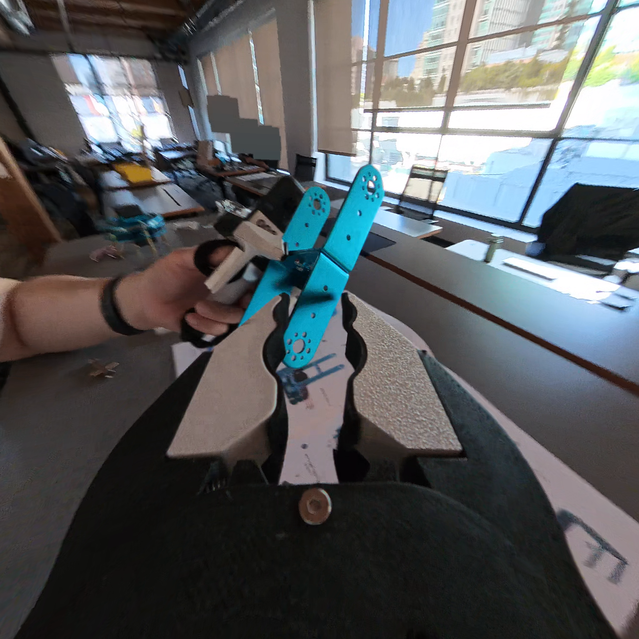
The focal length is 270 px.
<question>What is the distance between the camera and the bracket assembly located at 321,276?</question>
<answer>5.9 inches</answer>
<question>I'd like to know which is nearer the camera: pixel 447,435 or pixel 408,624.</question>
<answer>Pixel 408,624</answer>
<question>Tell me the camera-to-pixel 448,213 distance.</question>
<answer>139.0 inches</answer>
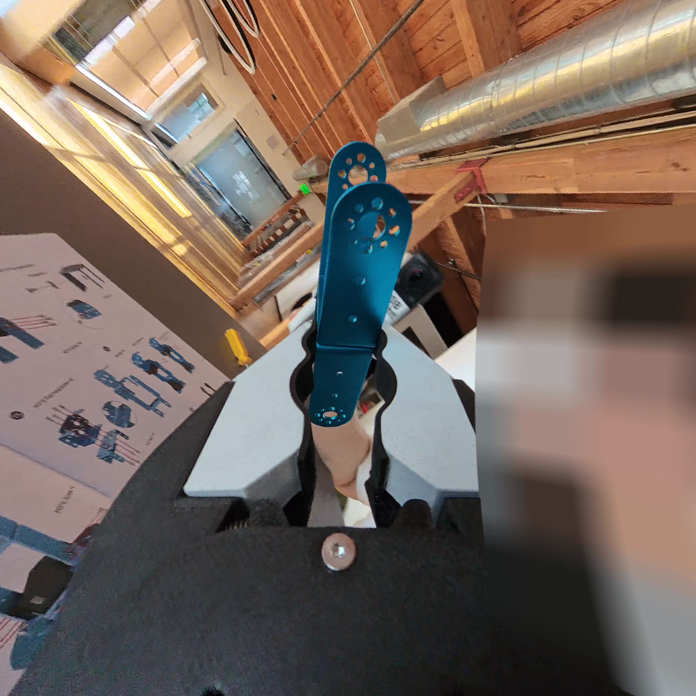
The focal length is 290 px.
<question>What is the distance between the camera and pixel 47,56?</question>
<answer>155.7 inches</answer>
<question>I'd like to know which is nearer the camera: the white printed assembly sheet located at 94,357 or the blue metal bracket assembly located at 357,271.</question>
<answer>The blue metal bracket assembly</answer>
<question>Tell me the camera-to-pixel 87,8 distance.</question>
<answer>150.8 inches</answer>
